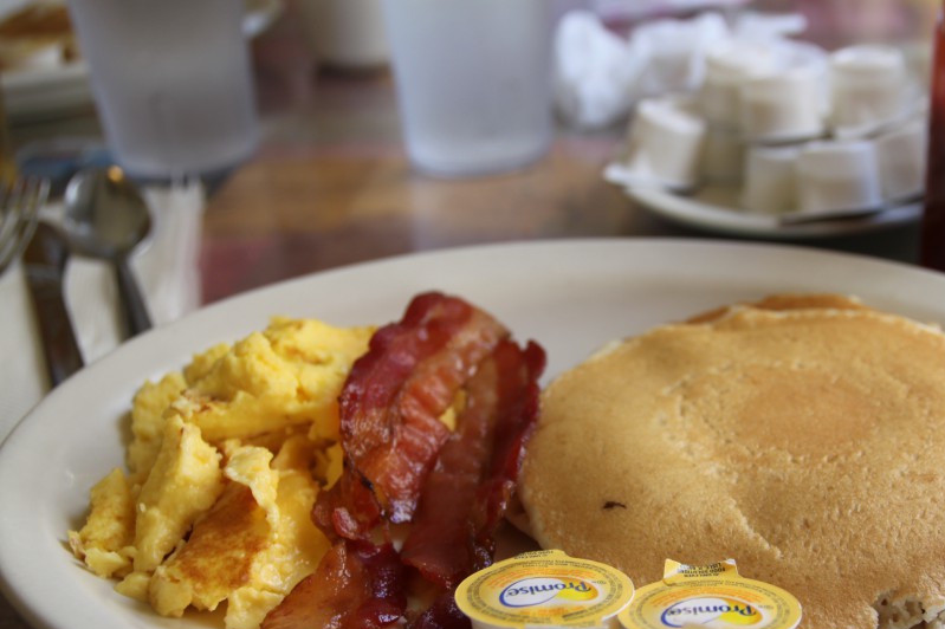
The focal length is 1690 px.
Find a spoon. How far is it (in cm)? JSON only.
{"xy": [110, 231], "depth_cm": 63.5}
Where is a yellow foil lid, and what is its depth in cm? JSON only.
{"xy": [544, 592], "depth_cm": 38.0}
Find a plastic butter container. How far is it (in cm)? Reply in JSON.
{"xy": [545, 621], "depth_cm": 37.1}
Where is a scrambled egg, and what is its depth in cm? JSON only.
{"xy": [227, 475], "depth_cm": 42.0}
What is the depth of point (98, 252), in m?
0.623
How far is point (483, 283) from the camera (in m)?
0.559
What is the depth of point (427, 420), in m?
0.466
